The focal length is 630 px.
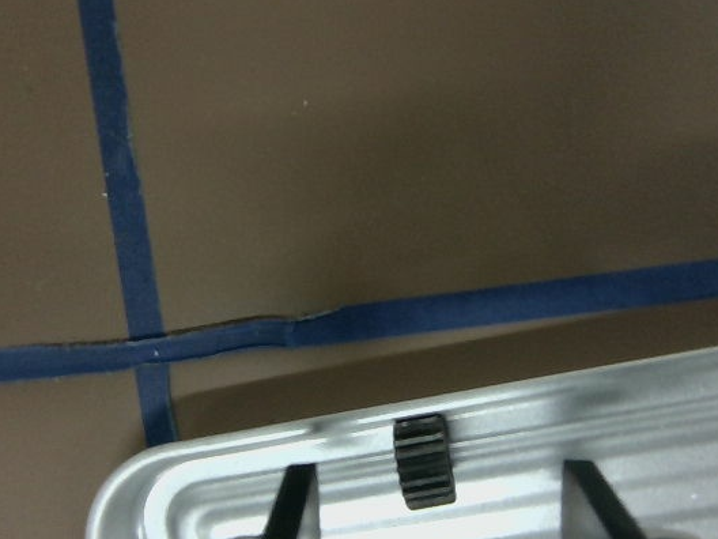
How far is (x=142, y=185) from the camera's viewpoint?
0.604ft

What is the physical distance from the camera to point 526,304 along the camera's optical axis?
0.171 metres

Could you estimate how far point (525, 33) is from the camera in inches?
6.58

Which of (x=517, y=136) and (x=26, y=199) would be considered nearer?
(x=517, y=136)

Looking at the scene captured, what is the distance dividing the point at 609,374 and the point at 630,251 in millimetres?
34

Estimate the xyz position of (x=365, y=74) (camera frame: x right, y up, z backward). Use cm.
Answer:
(0.2, 5.4, -17.4)

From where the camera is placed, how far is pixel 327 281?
17.8 centimetres

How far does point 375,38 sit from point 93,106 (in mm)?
83

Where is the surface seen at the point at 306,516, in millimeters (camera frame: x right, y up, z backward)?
(-11, -52, -134)

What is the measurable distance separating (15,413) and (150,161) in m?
0.086

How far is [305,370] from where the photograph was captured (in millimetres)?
181

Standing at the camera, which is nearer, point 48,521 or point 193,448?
point 193,448

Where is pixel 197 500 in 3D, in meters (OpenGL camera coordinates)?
(-0.046, -0.065, -0.181)

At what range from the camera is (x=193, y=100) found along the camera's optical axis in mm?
180

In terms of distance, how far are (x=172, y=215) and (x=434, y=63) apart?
0.085 m

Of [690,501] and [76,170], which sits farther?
[76,170]

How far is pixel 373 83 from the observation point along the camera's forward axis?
0.173 m

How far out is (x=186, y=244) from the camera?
18.3 cm

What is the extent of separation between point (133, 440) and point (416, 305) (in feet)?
0.303

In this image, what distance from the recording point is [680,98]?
0.533ft
